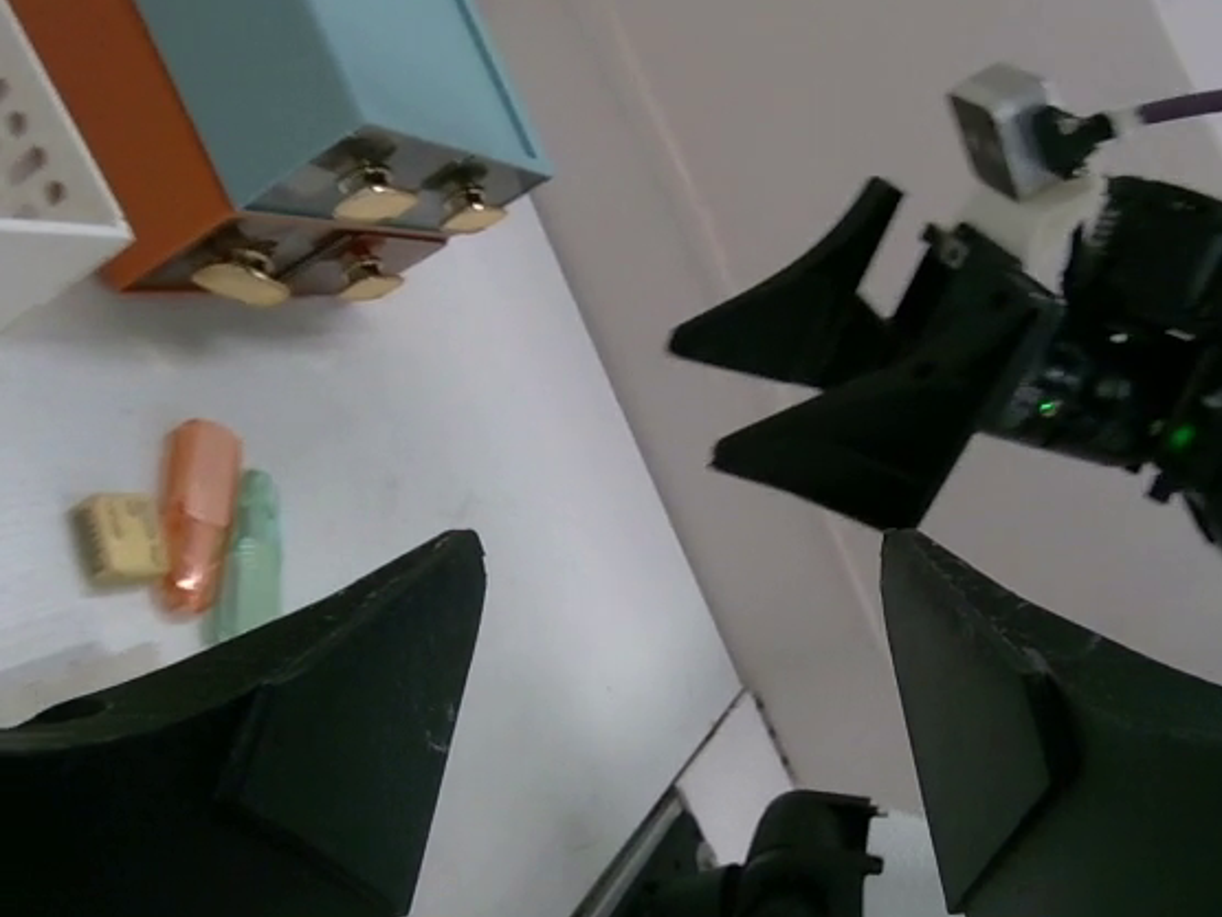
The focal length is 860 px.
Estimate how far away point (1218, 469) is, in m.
0.34
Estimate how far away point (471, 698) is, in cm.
46.1
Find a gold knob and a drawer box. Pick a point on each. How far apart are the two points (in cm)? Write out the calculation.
Gold knob: at (368, 196), depth ≈ 34.9 cm
Drawer box: at (319, 38), depth ≈ 31.3 cm
Gap in the image plane ≈ 4.8 cm
Depth gap = 34.9 - 31.3 = 3.6 cm
Distance = √(gap in the image plane² + depth gap²) = √(4.8² + 3.6²) = 6.0 cm
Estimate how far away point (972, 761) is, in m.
0.10
